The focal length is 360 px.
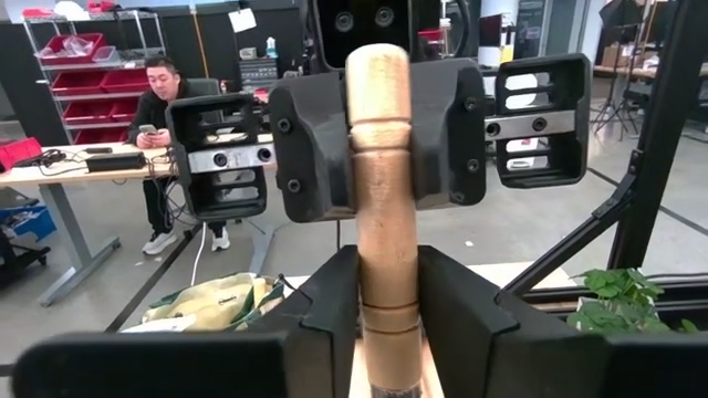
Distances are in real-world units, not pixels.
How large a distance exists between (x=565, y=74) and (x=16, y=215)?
3.833m

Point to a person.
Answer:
(166, 122)

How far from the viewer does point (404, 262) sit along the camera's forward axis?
95 mm

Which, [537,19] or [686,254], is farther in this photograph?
[537,19]

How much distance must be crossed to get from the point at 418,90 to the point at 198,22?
16.607 feet

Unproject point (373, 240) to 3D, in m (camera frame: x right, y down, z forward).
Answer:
(0.004, 0.010, 0.095)

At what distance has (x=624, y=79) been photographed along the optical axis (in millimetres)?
4733

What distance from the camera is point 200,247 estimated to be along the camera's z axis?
8.635ft

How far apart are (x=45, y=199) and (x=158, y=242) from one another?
0.705 meters

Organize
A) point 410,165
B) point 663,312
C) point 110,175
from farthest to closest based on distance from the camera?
point 110,175 → point 663,312 → point 410,165

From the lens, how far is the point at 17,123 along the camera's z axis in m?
4.436

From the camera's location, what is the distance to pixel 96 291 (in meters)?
2.215

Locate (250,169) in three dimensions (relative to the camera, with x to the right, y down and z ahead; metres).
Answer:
(-0.051, -0.016, 0.172)

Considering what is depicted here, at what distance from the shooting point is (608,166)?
3.602m

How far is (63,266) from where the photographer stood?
97.59 inches

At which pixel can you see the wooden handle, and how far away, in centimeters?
[386, 315], 9.5 centimeters

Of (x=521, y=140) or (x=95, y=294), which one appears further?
(x=95, y=294)

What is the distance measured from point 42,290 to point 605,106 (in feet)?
20.527

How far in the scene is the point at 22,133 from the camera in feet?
14.554
